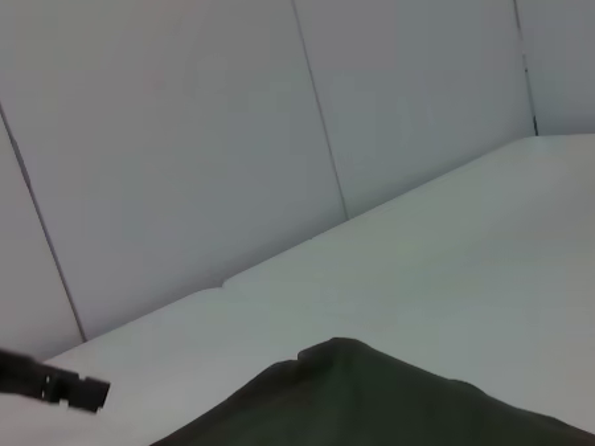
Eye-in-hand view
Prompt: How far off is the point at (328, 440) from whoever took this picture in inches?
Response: I'd say 21.5 inches.

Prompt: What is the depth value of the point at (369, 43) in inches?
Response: Roughly 42.0 inches from the viewpoint.

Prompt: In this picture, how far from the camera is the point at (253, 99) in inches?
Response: Approximately 38.5 inches.

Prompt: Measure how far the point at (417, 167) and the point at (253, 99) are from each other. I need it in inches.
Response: approx 11.2 inches

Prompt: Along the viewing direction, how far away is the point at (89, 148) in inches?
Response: Around 34.5 inches.

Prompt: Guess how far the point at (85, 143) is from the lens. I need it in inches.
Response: I'd estimate 34.3 inches.

